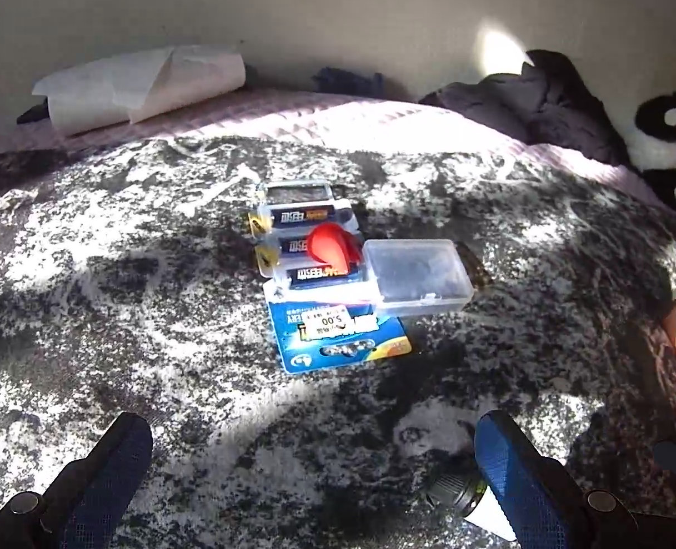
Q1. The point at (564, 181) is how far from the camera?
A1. Depth: 44.7 cm.

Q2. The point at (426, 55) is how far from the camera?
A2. Depth: 54.8 cm.

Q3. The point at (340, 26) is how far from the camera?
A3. Depth: 51.0 cm.

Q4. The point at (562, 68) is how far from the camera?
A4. Depth: 53.7 cm.

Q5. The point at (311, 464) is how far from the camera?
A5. Depth: 18.5 cm.

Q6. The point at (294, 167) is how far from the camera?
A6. Depth: 35.5 cm.

